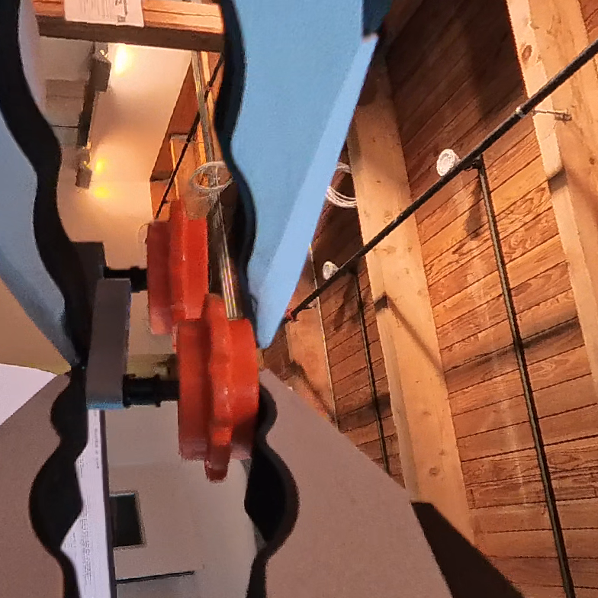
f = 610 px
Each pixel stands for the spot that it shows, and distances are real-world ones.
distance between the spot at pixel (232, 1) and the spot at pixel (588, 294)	2.708 m
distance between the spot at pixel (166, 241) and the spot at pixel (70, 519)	0.073 m
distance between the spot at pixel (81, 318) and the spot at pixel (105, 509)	0.682 m
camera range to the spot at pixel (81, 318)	0.121 m
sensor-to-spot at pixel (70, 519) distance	0.095 m
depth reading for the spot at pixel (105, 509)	0.713 m
